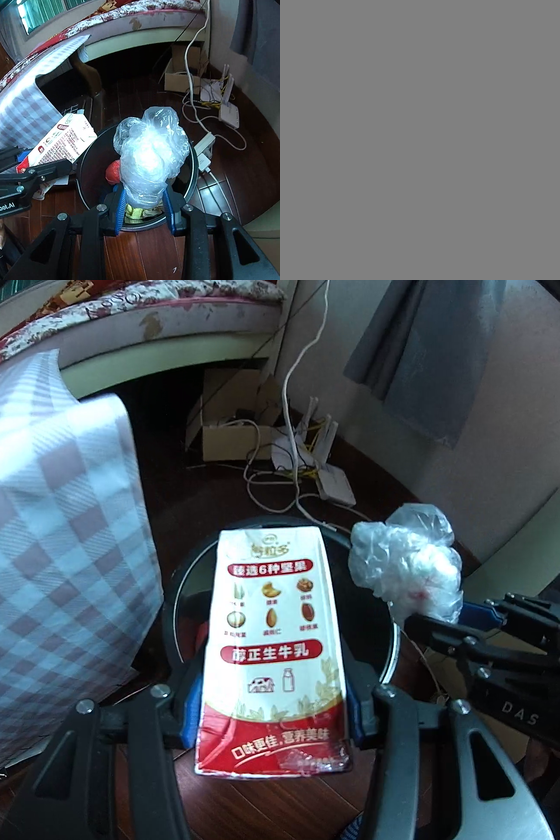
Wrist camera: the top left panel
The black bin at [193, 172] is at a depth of 8.1 inches.
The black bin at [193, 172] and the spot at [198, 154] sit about 9.1 inches from each other.
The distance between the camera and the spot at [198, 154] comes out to 16.2 inches.
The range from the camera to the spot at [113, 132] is 12.4 inches.
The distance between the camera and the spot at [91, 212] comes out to 2.7 inches.
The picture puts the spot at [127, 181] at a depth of 3.7 inches.
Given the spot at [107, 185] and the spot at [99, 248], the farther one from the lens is the spot at [107, 185].
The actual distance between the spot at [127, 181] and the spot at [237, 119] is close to 25.0 inches.
